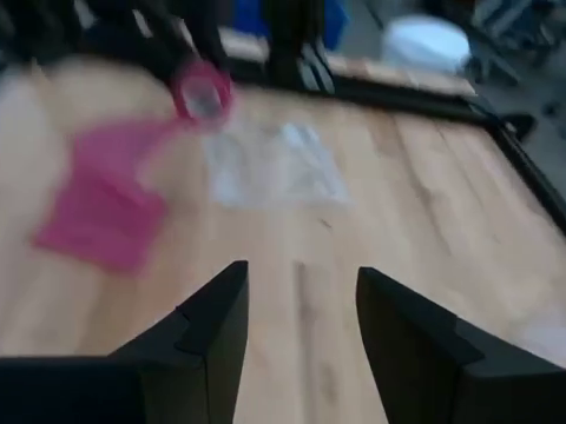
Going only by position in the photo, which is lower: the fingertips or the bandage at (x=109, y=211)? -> the fingertips
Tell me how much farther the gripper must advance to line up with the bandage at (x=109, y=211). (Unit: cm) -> 24.3 centimeters
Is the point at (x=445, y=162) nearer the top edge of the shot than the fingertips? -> yes
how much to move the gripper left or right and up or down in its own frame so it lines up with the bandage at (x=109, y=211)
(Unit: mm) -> left by 164 millimeters, down by 70 millimeters
